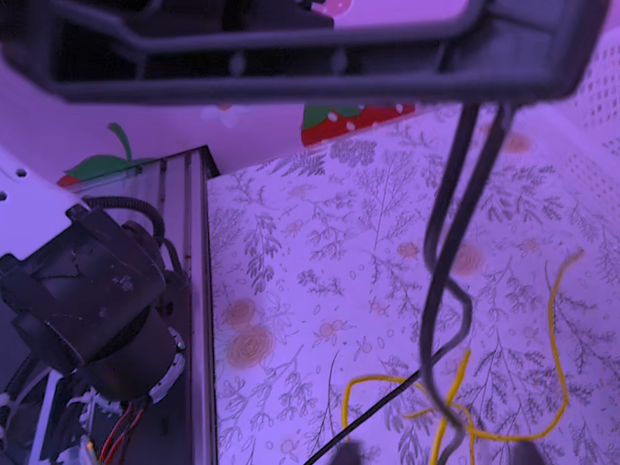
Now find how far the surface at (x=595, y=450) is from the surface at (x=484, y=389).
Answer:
about 8.6 cm
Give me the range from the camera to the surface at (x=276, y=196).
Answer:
about 60.7 cm
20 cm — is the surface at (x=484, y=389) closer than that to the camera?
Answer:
nope
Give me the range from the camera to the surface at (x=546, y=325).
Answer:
about 39.7 cm
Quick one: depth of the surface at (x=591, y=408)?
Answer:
about 34.4 cm
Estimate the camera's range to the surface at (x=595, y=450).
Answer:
about 32.5 cm
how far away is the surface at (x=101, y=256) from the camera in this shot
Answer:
about 38.1 cm
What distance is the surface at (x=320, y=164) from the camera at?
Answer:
about 62.9 cm
